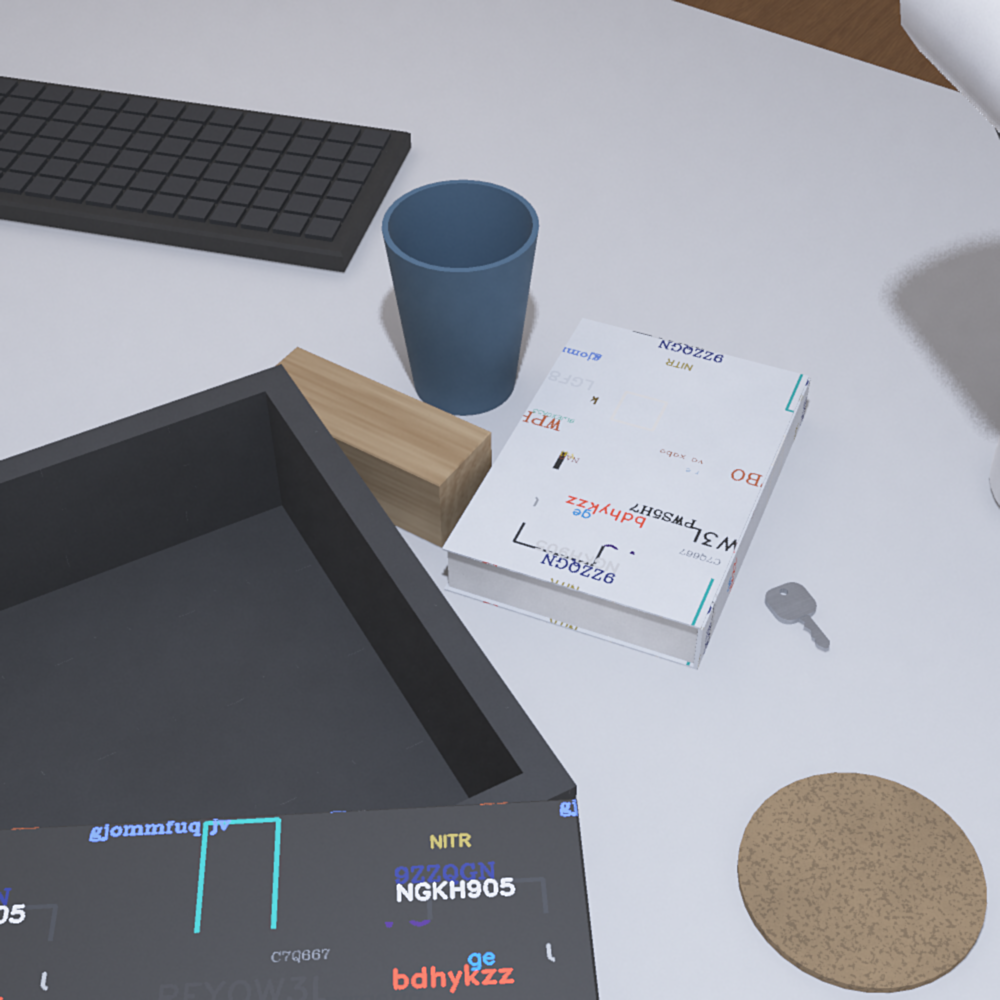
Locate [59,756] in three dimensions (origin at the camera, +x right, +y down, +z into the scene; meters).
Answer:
(-0.181, 0.105, 0.646)

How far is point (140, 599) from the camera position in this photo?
706 millimetres

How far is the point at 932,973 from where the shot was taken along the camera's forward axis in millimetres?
575

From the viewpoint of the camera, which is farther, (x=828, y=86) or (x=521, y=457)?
(x=828, y=86)

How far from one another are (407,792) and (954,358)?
0.39 metres

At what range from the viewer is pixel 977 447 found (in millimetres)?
778

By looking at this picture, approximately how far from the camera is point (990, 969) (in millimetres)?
580

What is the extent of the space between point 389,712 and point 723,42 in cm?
59.5

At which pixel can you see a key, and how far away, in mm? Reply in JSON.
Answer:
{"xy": [796, 610], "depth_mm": 699}

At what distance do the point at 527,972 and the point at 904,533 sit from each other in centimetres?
44.1

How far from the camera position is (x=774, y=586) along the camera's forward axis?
714mm

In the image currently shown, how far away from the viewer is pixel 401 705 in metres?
0.66

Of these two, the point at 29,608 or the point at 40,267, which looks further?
the point at 40,267

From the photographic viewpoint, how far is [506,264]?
2.375 feet

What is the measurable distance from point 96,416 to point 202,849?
1.530 feet

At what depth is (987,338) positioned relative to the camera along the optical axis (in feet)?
2.75

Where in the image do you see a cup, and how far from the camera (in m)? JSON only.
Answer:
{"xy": [462, 304], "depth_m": 0.734}

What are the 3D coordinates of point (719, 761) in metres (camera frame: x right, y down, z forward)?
(0.090, 0.107, 0.646)

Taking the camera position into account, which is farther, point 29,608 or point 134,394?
point 134,394
